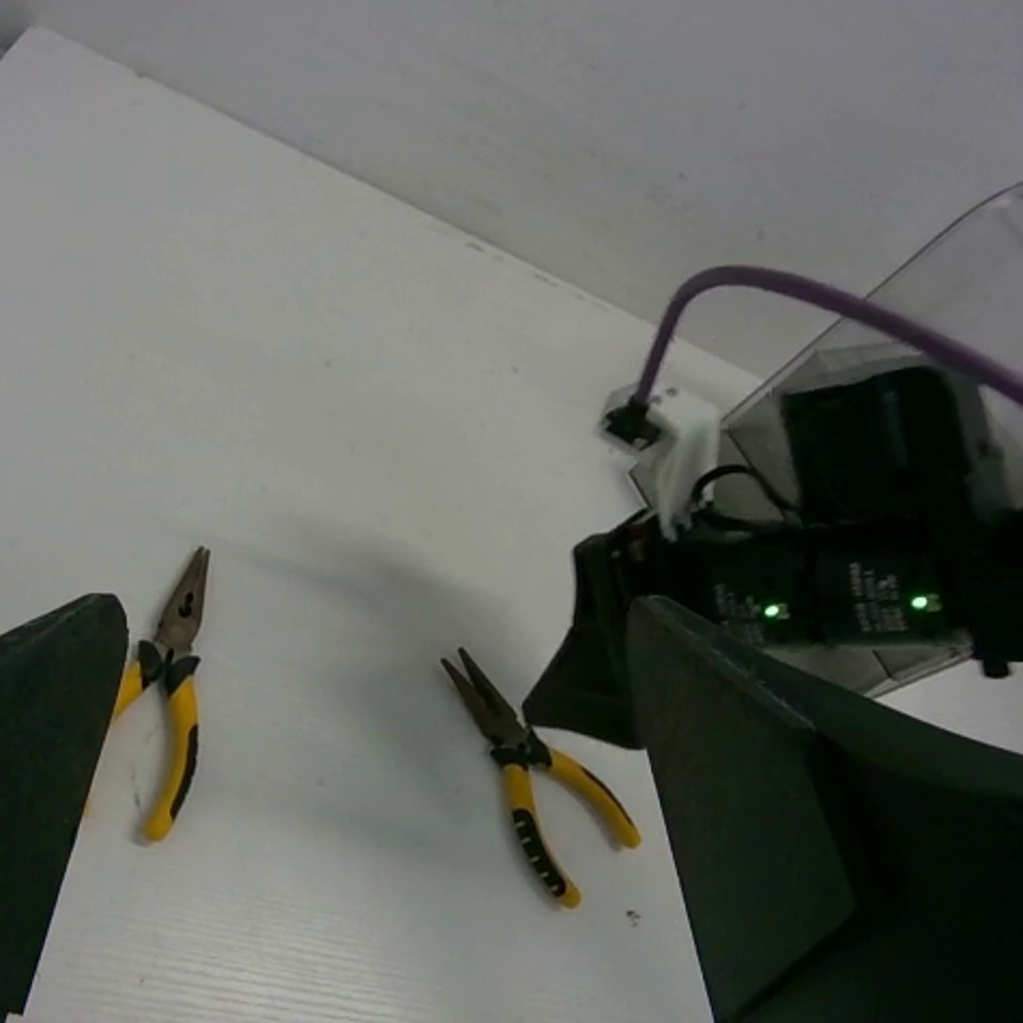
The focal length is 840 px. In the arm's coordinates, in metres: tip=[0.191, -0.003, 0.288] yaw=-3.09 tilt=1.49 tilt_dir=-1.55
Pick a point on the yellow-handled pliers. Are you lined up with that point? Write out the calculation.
Yellow-handled pliers: at (519, 748)
Where the gripper would land, going straight down: (118, 900)
Offset right in the picture: about 0.215 m
Offset up in the picture: about 0.100 m
Picture right, in the arm's axes = (cos(yaw), sin(yaw)) = (cos(-3.09), sin(-3.09)) = (-0.999, -0.052)
Picture up, in the arm's axes = (-sin(yaw), cos(yaw)) = (0.052, -0.999)
Move = offset right * picture right + offset up * picture up = 0.215 * (-0.999, -0.052) + 0.100 * (0.052, -0.999) = (-0.210, -0.111) m
Goal = tip + move = (0.191, -0.003) + (-0.210, -0.111) = (-0.019, -0.114) m
Length of the move = sqrt((-0.210)^2 + (-0.111)^2) = 0.238 m
Lined up (within 0.02 m)? 0.238 >= 0.02, so no
